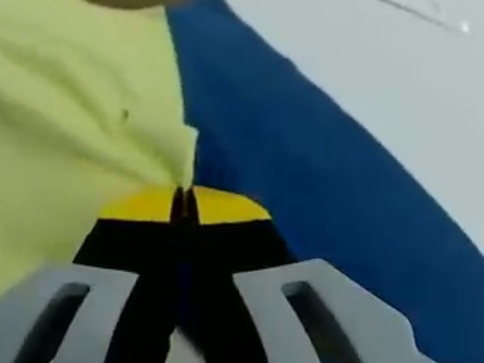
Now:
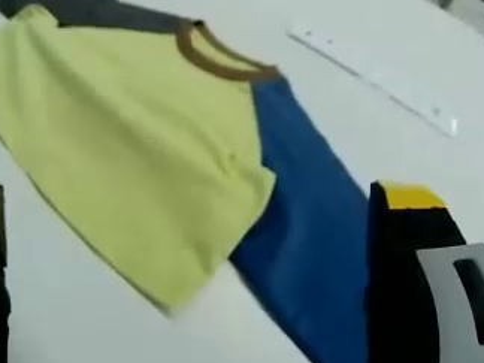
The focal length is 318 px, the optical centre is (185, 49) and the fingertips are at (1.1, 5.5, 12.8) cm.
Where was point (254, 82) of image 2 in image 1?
[170, 5]
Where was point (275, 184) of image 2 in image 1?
[198, 145]
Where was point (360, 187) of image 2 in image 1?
[353, 118]
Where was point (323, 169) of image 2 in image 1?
[289, 102]
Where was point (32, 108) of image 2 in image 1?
out of view
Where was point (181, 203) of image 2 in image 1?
[59, 192]
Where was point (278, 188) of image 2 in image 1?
[209, 148]
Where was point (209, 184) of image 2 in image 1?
[90, 156]
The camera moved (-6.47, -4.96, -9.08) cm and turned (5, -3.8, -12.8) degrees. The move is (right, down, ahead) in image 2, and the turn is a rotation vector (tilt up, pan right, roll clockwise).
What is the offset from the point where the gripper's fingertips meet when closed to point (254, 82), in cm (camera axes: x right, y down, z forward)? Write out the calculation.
In image 1: (170, 5)
Lens distortion: small
Without the rotation = (170, 5) rotated by (-5, 3.8, 12.8) degrees = (198, 33)
Parallax in x = 198 - 254 = -56 px
Pixels from centre = 198 - 185 = 13 px
Depth = (focal length * move right - pixels from centre * move ahead) / parallax = (318 * (-6.47) - 13 * (-9.08)) / (-56) = (-2057.46 - (-118.04)) / (-56) = -1939.42 / (-56) = 34.6 cm
Right of the camera ≈ 7.7 cm
Down from the camera ≈ 3.7 cm
Offset = (right, down, depth) - fingertips = (7.7, 3.7, 34.6) - (1.1, 5.5, 12.8) = (6.6, -1.8, 21.8) cm
Between the fingers? no
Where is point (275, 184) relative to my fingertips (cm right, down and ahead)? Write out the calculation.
In image 1: (198, 145)
Lens distortion: too large to triangulate
Depth by eye ≈ 23.7 cm
Right of the camera ≈ 7.4 cm
Down from the camera ≈ 11.1 cm
Offset = (right, down, depth) - fingertips = (7.4, 11.1, 23.7) - (1.1, 5.5, 12.8) = (6.3, 5.6, 10.9) cm
Between the fingers? no
